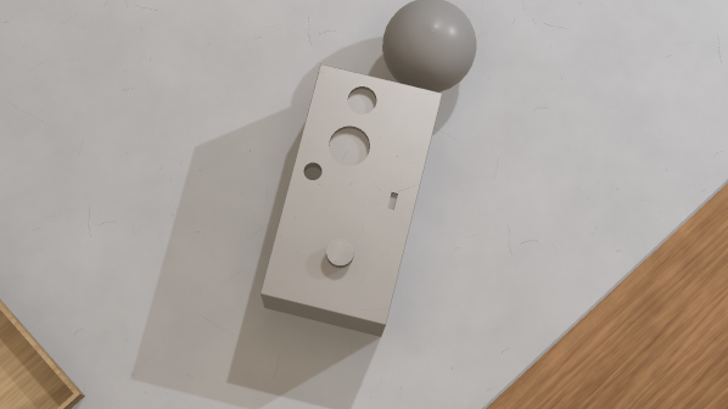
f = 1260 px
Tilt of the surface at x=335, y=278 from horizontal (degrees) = 0
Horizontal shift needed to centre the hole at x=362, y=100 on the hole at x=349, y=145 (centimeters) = 3.3
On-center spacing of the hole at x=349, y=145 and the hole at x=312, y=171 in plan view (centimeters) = 3.0
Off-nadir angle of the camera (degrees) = 13
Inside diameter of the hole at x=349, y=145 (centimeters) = 2.8
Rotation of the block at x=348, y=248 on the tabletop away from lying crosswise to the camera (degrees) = 76
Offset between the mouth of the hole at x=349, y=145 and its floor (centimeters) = 0.6
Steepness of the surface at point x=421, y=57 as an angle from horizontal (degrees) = 37
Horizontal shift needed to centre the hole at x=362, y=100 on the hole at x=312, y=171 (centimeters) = 6.0
